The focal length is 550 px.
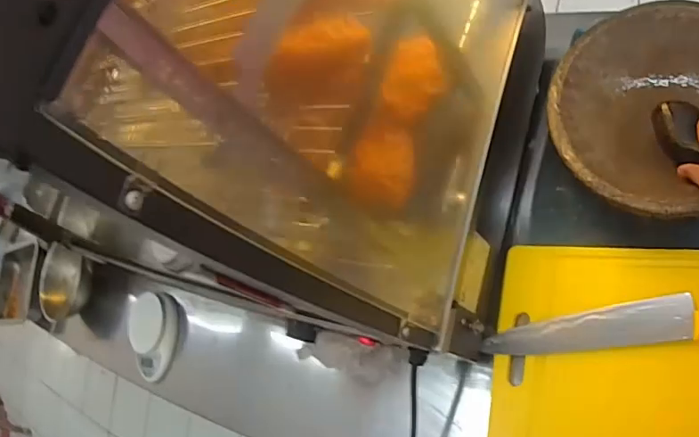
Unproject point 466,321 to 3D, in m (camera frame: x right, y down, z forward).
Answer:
(0.121, 0.109, 0.564)

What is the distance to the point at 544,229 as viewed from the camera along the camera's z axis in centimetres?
64.2

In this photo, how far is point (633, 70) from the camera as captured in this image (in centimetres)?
59.3

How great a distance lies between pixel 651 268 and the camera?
0.52 m

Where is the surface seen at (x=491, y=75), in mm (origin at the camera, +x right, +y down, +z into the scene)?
(152, -159, 579)

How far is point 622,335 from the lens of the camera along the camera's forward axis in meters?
0.51

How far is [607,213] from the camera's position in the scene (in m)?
0.60

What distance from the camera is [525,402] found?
0.56 meters

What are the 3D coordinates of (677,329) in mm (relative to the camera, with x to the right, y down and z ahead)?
(327, 118, 476)

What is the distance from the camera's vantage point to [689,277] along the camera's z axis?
494 mm

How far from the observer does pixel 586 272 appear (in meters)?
0.56

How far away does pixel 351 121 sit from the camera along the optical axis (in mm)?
428
